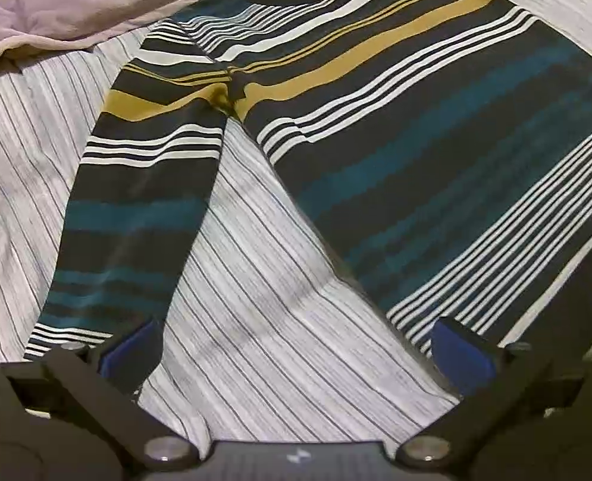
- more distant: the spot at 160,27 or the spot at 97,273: The spot at 160,27.
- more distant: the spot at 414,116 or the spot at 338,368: The spot at 414,116.
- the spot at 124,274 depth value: 37 cm.
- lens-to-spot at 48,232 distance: 39 cm.
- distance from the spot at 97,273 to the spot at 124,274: 3 cm.
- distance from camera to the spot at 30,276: 37 cm.
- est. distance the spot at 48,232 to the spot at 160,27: 29 cm.
